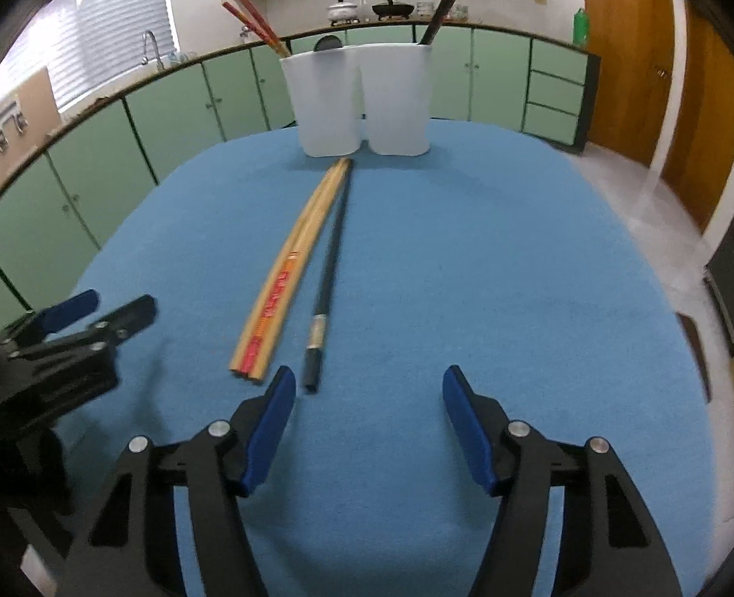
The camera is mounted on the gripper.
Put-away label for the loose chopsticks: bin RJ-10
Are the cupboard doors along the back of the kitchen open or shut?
The cupboard doors are shut.

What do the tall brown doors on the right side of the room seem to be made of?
They seem to be made of wood.

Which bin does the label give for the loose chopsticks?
Bin RJ-10

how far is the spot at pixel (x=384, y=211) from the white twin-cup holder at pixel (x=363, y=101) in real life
In the real scene, the white twin-cup holder at pixel (x=363, y=101) and the spot at pixel (x=384, y=211) are separated by 13 cm, point to point.

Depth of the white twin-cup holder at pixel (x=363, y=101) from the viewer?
The range from the camera to the white twin-cup holder at pixel (x=363, y=101) is 24 cm.

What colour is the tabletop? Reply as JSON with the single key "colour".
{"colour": "blue"}

